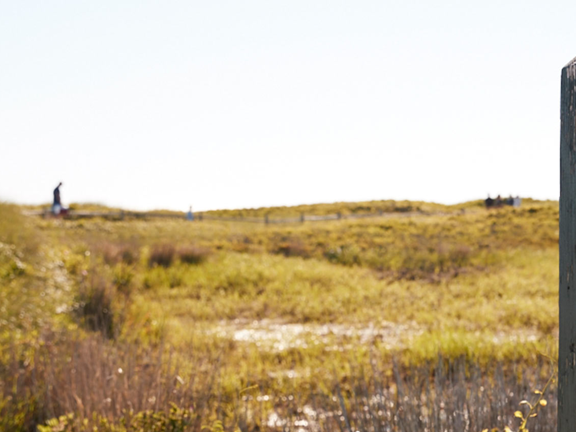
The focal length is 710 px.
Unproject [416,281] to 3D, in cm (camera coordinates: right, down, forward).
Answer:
(244, 125, 1340)

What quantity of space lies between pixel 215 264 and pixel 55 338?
8457mm

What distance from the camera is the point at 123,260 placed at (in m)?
14.0

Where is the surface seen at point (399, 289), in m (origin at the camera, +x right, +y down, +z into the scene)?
(1.92, 1.26, 12.11)

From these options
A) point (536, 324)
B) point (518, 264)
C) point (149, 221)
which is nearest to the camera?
point (536, 324)

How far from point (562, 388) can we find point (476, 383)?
65.6 inches

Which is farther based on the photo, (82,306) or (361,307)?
(361,307)

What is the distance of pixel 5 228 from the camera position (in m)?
13.5

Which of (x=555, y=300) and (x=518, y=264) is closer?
(x=555, y=300)

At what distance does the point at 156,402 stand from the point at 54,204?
21982 millimetres

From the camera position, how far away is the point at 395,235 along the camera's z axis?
73.4 ft

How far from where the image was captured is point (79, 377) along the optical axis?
4.76 metres

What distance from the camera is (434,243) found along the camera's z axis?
60.8 feet

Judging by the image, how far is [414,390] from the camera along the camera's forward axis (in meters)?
3.49

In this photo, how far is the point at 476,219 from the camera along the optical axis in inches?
1081

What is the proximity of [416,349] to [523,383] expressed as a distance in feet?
11.3

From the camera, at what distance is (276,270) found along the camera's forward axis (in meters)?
13.8

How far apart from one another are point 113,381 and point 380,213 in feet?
98.6

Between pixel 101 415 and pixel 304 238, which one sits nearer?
pixel 101 415

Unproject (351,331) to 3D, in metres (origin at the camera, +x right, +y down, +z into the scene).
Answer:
(0.80, 1.44, 8.85)

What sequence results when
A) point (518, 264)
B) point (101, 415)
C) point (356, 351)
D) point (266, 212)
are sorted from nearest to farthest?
point (101, 415), point (356, 351), point (518, 264), point (266, 212)

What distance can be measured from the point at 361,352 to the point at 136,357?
92.4 inches

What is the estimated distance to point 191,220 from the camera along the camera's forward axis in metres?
27.9
